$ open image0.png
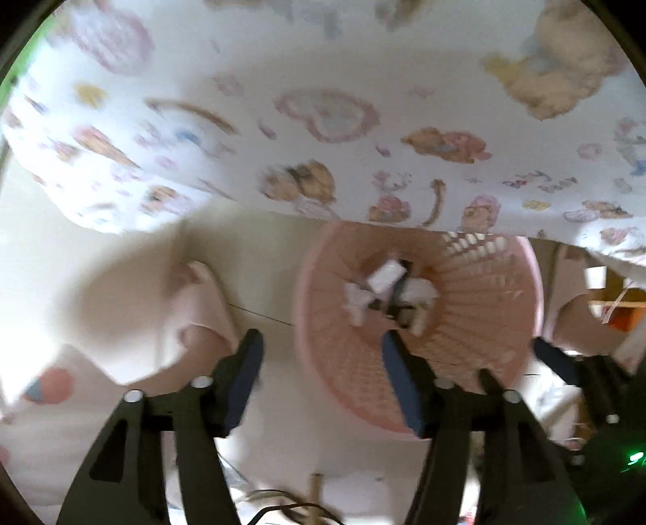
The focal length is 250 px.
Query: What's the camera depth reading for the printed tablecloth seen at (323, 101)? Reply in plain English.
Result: Its depth is about 0.06 m.
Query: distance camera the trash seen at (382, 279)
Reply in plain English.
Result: 0.34 m from the camera.
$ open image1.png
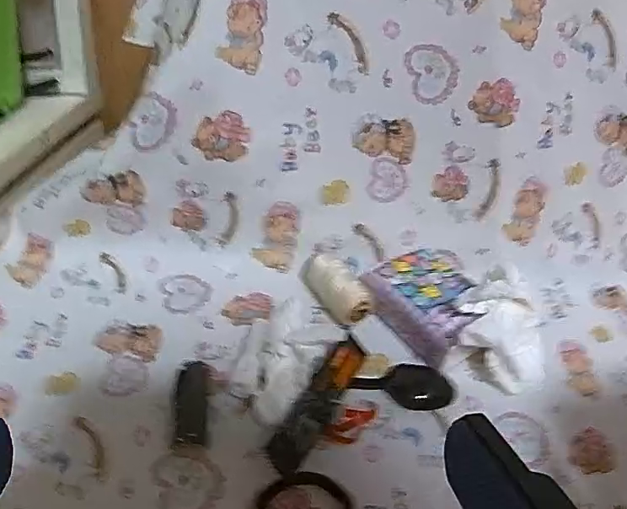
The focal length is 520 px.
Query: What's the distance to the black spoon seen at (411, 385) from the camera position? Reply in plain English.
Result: Its depth is about 0.26 m.
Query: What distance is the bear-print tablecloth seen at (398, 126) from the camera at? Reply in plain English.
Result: I'd say 0.30 m.
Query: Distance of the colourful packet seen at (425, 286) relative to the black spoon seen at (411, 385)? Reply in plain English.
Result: Best guess: 0.06 m.
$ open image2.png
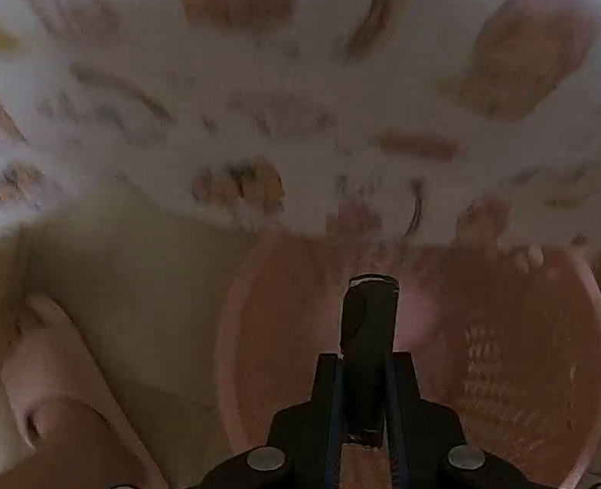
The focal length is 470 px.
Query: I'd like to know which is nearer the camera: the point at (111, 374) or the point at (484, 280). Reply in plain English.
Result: That's the point at (484, 280).
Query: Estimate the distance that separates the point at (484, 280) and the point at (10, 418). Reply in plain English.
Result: They're about 0.49 m apart.
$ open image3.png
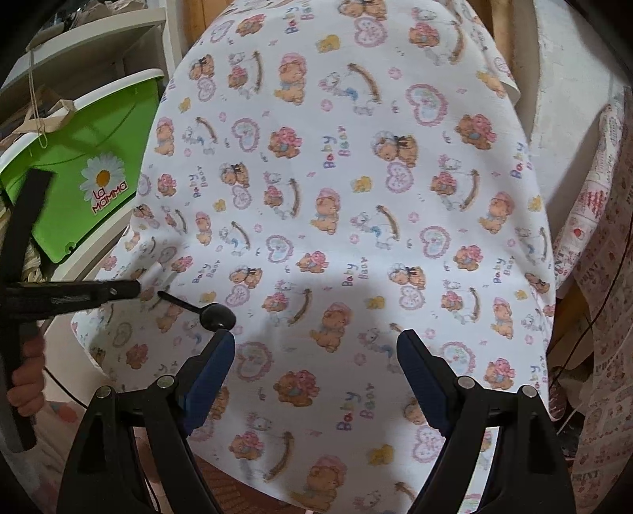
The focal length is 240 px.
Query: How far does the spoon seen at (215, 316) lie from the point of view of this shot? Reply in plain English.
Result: 0.21 m.
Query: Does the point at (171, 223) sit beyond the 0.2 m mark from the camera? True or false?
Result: True.
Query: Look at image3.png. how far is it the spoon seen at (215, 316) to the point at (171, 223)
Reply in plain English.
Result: Best guess: 0.17 m.
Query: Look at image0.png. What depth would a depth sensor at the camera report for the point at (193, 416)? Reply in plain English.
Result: 0.06 m, roughly.
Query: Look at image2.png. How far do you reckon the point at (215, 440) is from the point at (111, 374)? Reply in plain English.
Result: About 0.13 m apart.
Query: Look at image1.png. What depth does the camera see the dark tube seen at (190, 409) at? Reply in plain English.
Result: It's about 0.23 m away.
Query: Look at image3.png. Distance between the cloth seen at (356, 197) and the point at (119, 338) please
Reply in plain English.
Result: Straight line: 0.30 m.
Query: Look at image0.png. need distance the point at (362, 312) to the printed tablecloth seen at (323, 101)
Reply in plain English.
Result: It comes to 0.36 m.
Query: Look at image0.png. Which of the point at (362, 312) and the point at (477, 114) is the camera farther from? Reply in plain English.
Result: The farther one is the point at (362, 312).
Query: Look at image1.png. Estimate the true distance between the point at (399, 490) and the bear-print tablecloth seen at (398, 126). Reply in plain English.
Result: About 0.20 m, straight-line.
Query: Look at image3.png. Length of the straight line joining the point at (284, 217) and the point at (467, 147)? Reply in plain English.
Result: Straight line: 0.19 m.
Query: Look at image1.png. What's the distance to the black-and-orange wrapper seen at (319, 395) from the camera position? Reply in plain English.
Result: It's roughly 0.23 m from the lens.
